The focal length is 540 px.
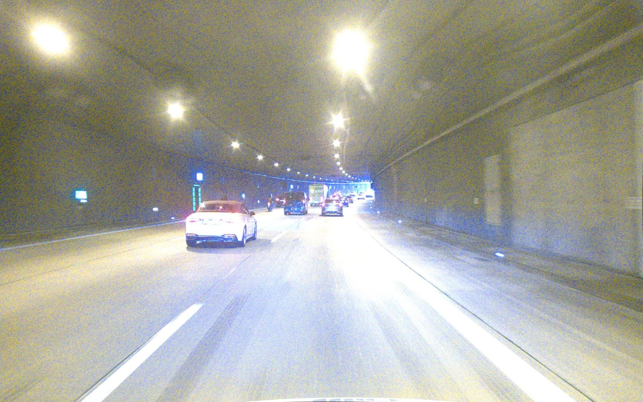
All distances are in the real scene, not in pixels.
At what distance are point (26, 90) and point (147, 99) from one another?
4.70m

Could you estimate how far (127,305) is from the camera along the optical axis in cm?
772

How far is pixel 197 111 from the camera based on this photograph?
80.4 feet

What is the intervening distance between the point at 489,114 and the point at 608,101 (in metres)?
6.44

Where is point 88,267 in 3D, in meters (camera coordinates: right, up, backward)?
(-5.12, -1.44, -11.64)

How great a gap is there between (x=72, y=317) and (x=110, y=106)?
61.8ft

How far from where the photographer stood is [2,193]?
59.1 feet

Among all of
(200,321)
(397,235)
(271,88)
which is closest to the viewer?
(200,321)

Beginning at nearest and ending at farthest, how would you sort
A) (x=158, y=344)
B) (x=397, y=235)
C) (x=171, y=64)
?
(x=158, y=344)
(x=171, y=64)
(x=397, y=235)

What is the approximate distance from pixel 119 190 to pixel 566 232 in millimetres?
22625

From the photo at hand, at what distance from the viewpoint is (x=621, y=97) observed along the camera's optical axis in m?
9.84

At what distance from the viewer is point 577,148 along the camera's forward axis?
457 inches

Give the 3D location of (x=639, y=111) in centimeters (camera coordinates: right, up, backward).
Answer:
(538, 141, -930)

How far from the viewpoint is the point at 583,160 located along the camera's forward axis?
11.3 m

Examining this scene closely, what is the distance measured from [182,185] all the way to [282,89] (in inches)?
798

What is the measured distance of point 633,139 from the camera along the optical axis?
9.50 meters

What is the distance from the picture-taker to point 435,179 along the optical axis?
2643 centimetres

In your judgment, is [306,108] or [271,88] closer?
[271,88]

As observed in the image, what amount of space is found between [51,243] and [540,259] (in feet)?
48.5

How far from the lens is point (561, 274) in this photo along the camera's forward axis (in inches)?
422

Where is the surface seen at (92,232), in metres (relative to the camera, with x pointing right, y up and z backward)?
(-9.51, -1.36, -21.97)

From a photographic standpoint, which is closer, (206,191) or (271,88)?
(271,88)

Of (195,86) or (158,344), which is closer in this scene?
(158,344)
